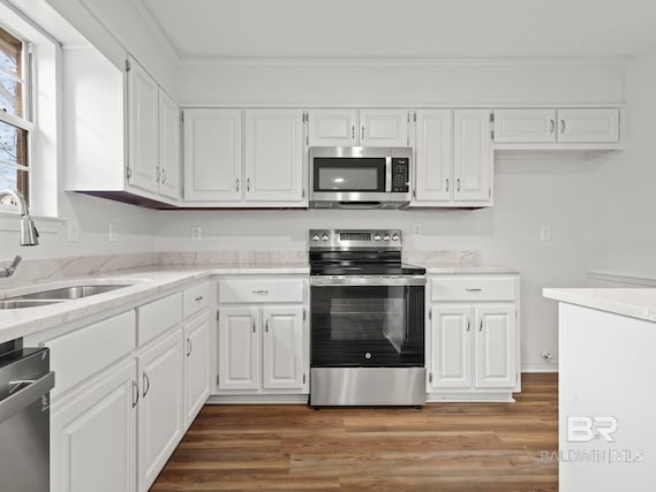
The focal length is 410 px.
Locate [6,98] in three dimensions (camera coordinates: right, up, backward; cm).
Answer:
(-149, 68, -186)

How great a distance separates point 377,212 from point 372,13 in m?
1.44

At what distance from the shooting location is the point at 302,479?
1888mm

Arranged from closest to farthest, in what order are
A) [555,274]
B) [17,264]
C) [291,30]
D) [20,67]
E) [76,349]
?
[76,349] < [17,264] < [20,67] < [291,30] < [555,274]

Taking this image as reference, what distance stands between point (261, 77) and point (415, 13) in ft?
3.94

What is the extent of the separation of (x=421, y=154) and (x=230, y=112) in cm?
145

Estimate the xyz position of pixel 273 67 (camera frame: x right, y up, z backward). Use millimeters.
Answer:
(-412, 1353, -3116)

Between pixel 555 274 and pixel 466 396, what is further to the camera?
pixel 555 274

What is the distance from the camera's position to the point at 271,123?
305 centimetres

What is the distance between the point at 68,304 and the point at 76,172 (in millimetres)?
1222

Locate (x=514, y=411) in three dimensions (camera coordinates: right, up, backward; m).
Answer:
(1.20, -1.07, -2.70)

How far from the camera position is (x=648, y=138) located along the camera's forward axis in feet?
10.0

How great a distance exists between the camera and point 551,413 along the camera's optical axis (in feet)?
8.76

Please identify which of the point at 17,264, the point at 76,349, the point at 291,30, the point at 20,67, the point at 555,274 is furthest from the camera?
the point at 555,274

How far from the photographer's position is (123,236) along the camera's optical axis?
8.86 feet

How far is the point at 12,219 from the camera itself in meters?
1.68

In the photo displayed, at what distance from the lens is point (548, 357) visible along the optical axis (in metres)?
3.49

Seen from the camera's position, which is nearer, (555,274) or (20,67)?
(20,67)

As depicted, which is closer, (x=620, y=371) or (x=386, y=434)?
(x=620, y=371)

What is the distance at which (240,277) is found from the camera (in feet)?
8.94

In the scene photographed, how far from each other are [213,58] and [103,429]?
269cm

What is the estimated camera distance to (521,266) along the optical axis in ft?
11.5

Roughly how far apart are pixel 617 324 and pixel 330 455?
4.92 feet
